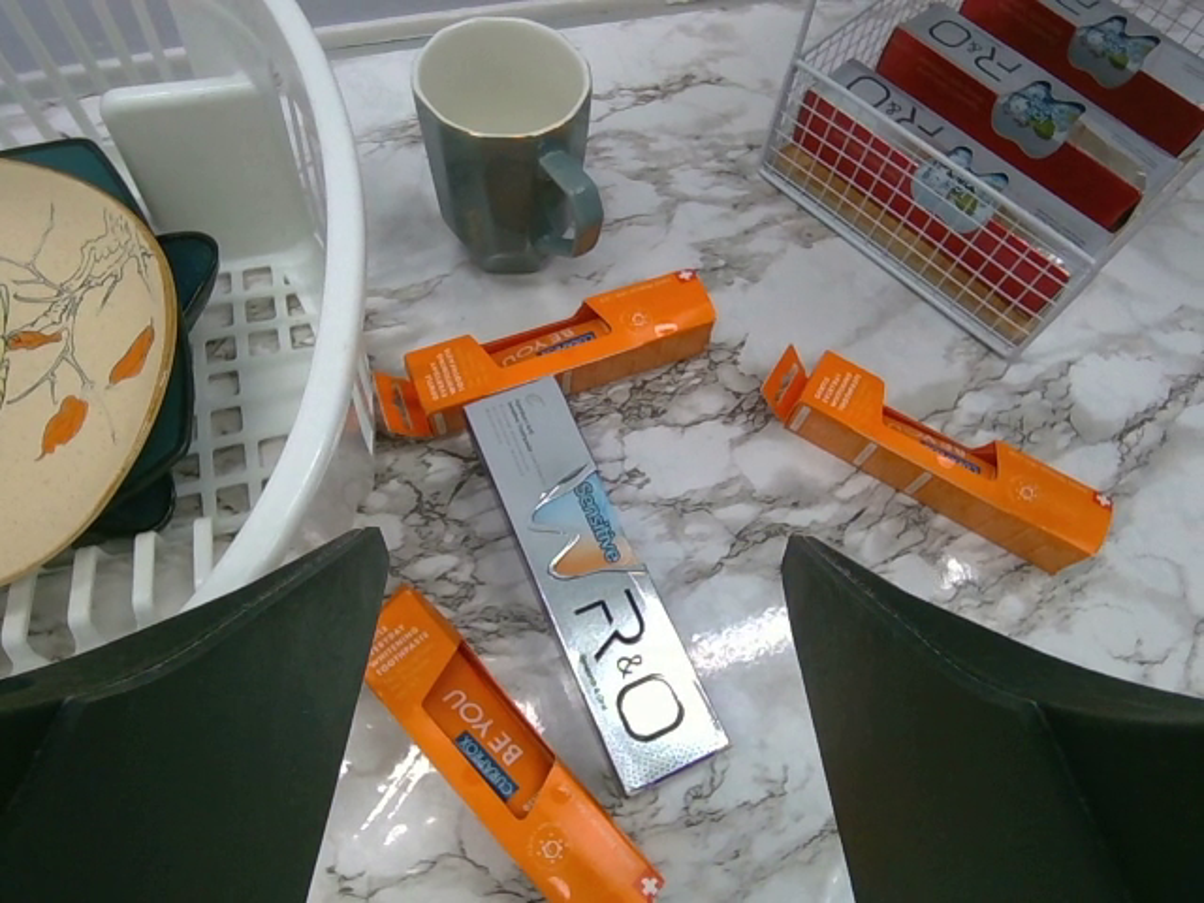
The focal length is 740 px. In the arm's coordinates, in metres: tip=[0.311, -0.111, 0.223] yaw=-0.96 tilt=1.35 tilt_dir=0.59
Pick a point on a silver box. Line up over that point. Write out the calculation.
Silver box: at (649, 706)
Spot straight below the gripper: (562, 710)
Error right in the image ≈ 0.035 m
Error up in the image ≈ -0.004 m
Image right, in the arm's axes = (cos(yaw), sin(yaw)) = (cos(-0.96), sin(-0.96)) = (0.574, -0.819)
Image up, in the arm's axes = (-sin(yaw), cos(yaw)) = (0.819, 0.574)
Move = error right × image right + error up × image up = 0.035 × (0.574, -0.819) + (-0.004) × (0.819, 0.574) = (0.017, -0.031) m
Target = tip + move = (0.311, -0.111) + (0.017, -0.031) = (0.328, -0.142) m
Distance to move = √(0.017² + (-0.031)²) = 0.035 m
Lined up already (within 0.02 m)? 0.035 ≥ 0.02, so no
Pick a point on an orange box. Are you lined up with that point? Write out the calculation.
Orange box: at (998, 490)
Spot straight below the gripper: (562, 710)
Error right in the image ≈ 0.209 m
Error up in the image ≈ 0.098 m
Image right, in the arm's axes = (cos(yaw), sin(yaw)) = (cos(-0.96), sin(-0.96)) = (0.574, -0.819)
Image up, in the arm's axes = (-sin(yaw), cos(yaw)) = (0.819, 0.574)
Move = error right × image right + error up × image up = 0.209 × (0.574, -0.819) + 0.098 × (0.819, 0.574) = (0.200, -0.115) m
Target = tip + move = (0.311, -0.111) + (0.200, -0.115) = (0.511, -0.226) m
Distance to move = √(0.200² + (-0.115)²) = 0.231 m
Lined up (within 0.02 m)? 0.231 ≥ 0.02, so no
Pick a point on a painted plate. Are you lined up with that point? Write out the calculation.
Painted plate: at (85, 277)
Spot straight below the gripper: (562, 710)
Error right in the image ≈ -0.213 m
Error up in the image ≈ 0.168 m
Image right, in the arm's axes = (cos(yaw), sin(yaw)) = (cos(-0.96), sin(-0.96)) = (0.574, -0.819)
Image up, in the arm's axes = (-sin(yaw), cos(yaw)) = (0.819, 0.574)
Move = error right × image right + error up × image up = -0.213 × (0.574, -0.819) + 0.168 × (0.819, 0.574) = (0.015, 0.271) m
Target = tip + move = (0.311, -0.111) + (0.015, 0.271) = (0.326, 0.160) m
Distance to move = √(0.015² + 0.271²) = 0.271 m
Lined up (within 0.02 m)? 0.271 ≥ 0.02, so no
